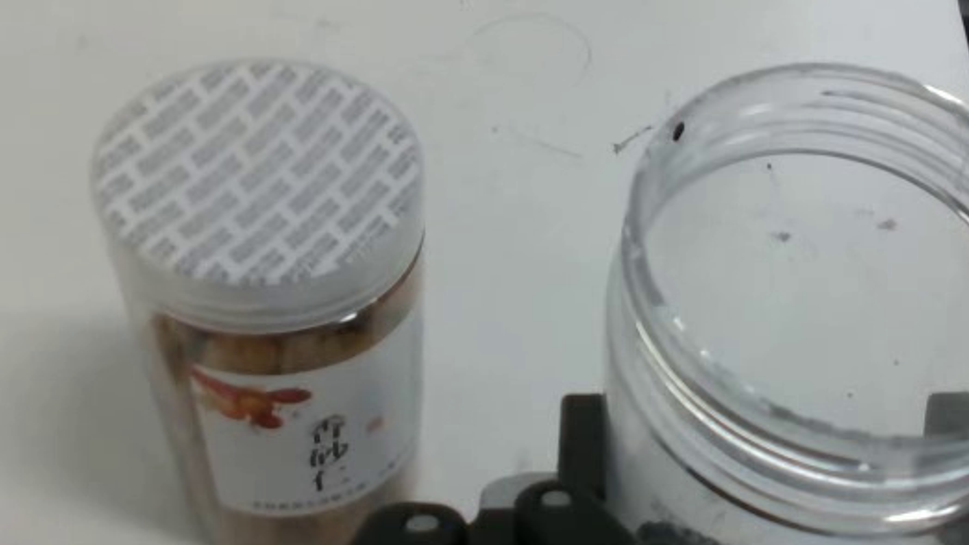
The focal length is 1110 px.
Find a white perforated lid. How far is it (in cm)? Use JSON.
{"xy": [256, 183], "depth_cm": 22.3}
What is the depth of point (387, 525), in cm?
13.7
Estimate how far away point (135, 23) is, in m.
0.421
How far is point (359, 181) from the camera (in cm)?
22.6
